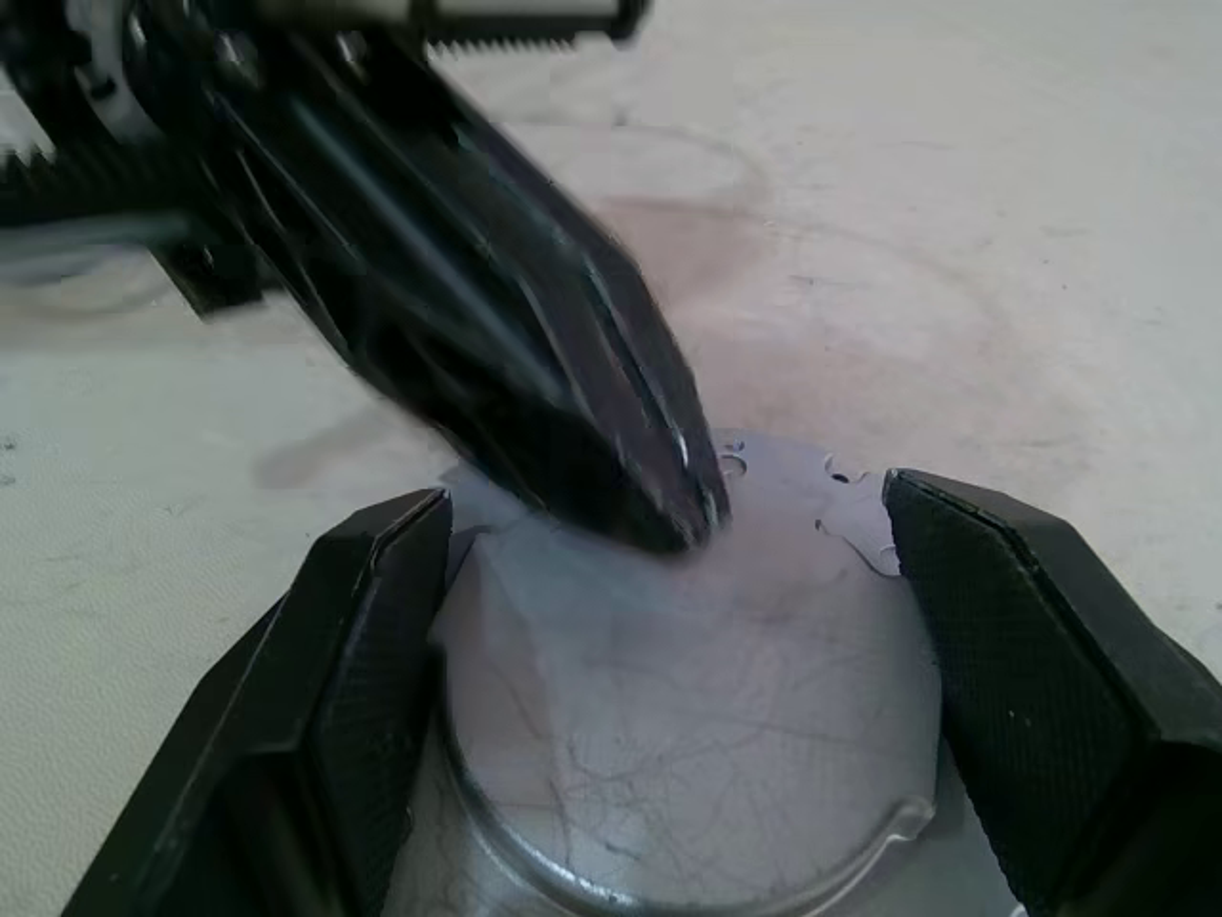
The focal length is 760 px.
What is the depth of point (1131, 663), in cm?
6.0
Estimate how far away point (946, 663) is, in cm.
8.4
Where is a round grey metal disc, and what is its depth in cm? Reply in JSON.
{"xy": [697, 734], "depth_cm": 7.9}
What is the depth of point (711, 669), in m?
0.085
